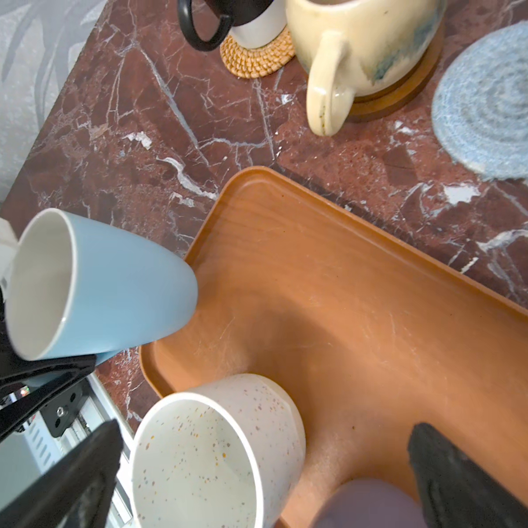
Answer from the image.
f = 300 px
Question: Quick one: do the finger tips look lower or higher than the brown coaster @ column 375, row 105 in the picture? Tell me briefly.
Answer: The finger tips are lower in the picture.

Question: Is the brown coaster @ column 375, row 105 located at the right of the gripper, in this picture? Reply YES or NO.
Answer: YES.

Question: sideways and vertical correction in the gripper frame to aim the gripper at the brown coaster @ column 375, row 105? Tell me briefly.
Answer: It's 9.5 centimeters right and 8.8 centimeters up.

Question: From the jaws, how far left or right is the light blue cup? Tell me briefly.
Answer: My estimate is 8.7 centimeters left.

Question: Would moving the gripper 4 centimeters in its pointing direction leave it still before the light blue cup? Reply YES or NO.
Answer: YES.

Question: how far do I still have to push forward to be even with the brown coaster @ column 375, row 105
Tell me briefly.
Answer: About 20.4 centimeters.

